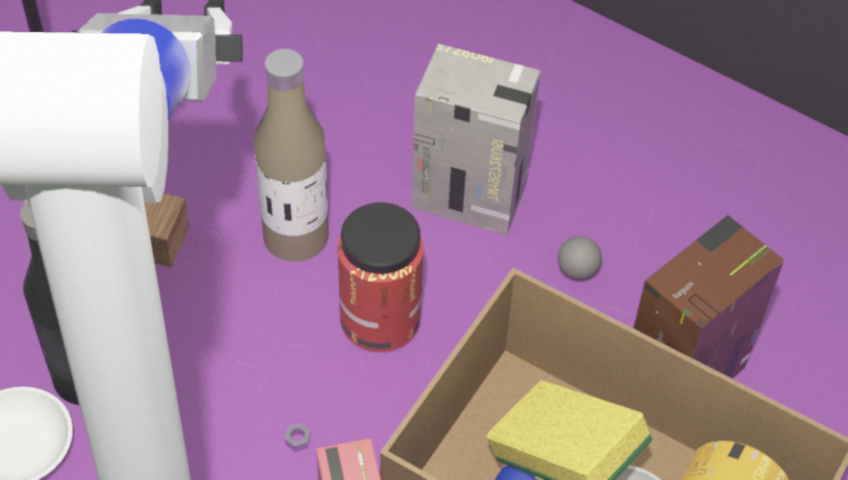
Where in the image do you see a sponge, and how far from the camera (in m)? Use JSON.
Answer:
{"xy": [568, 435], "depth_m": 1.188}

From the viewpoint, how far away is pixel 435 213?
4.710ft

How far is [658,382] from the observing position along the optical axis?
125.3 cm

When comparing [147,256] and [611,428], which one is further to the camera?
[611,428]

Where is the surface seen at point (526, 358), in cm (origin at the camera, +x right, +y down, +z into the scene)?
(8.8, 10.2, 133.9)

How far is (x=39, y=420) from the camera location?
4.245ft

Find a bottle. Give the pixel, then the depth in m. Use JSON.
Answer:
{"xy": [291, 164], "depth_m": 1.292}

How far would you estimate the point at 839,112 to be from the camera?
149.3cm

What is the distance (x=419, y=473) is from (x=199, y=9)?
64.1 centimetres

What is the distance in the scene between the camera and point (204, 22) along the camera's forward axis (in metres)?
0.99

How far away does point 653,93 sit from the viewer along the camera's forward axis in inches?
60.42

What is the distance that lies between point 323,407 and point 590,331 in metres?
0.24

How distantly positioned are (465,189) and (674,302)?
27.2 cm

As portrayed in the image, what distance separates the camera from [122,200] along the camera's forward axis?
2.436 ft

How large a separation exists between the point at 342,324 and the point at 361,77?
0.30 metres

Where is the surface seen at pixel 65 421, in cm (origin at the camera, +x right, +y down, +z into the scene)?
(-29.5, 14.9, 127.7)

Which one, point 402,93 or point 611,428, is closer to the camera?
point 611,428

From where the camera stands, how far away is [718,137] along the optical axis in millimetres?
1503

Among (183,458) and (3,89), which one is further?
(183,458)
